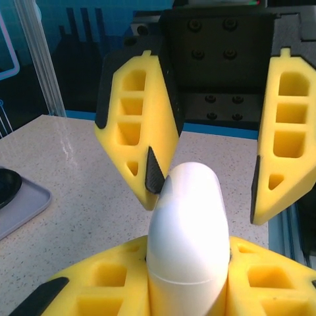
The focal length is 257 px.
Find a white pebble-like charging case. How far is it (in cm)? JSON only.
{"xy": [187, 226], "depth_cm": 5.9}
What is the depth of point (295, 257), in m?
0.388
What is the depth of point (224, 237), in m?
0.062
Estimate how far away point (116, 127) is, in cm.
10.6
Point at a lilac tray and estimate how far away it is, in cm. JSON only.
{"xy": [20, 204], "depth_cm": 47.5}
